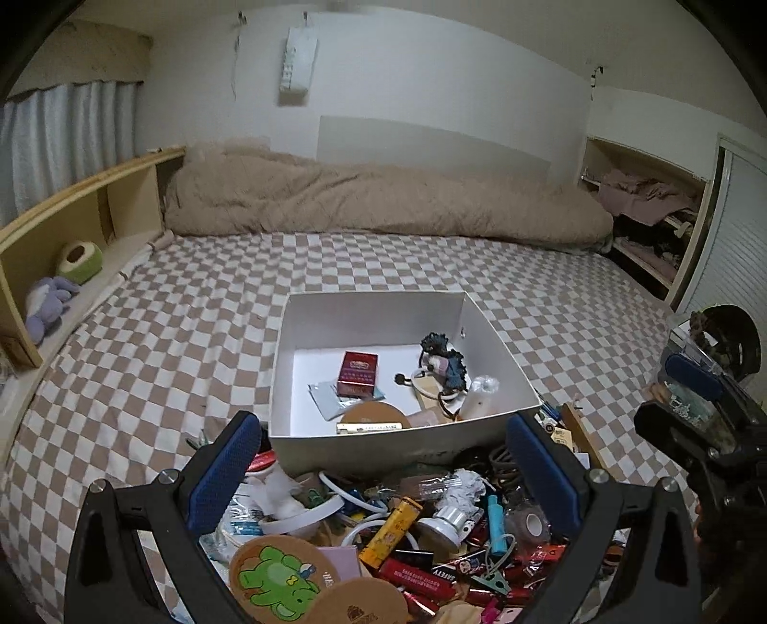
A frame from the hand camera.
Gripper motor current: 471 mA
Tell me: the rolled beige duvet seen at column 383, row 202 or the yellow tube seen at column 390, row 531, which is nearer the camera?
Answer: yellow tube
Distance from the yellow tube seen at column 390, row 531 to the red packet seen at column 356, row 373, in centimeters? Roughly is fine.
Answer: 25
What depth would a depth sensor at the camera report for the frog coaster seen at column 275, row 574, in centimeters? Roughly is fine.
Answer: 17
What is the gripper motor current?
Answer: The gripper motor current is 471 mA.
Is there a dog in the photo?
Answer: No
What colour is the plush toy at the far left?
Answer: The plush toy is purple.
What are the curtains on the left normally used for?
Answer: Covering a window
